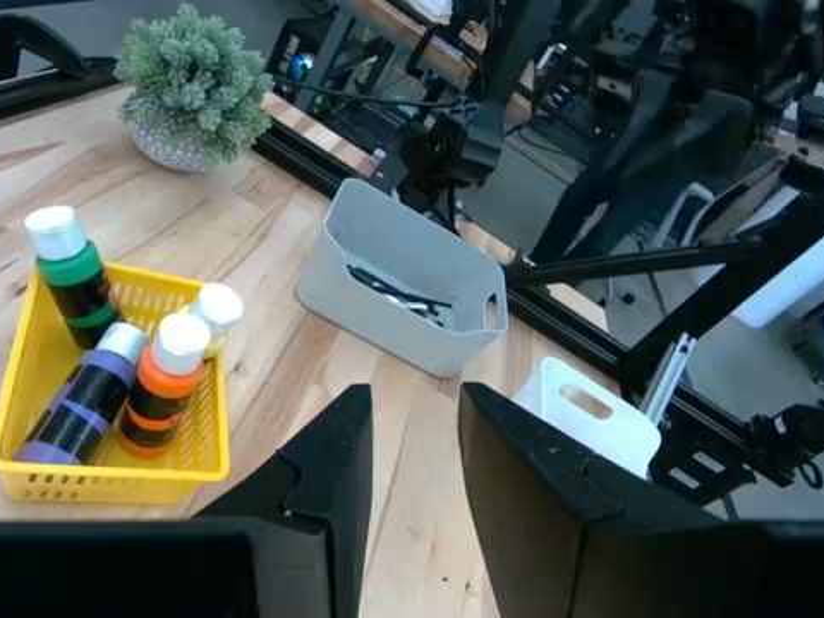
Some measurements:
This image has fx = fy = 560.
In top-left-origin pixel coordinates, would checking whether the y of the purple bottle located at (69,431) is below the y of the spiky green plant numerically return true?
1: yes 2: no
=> 2
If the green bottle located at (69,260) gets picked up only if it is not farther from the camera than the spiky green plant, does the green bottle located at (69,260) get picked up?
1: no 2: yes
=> 2
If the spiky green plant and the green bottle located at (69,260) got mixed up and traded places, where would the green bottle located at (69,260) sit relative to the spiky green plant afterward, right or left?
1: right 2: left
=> 1
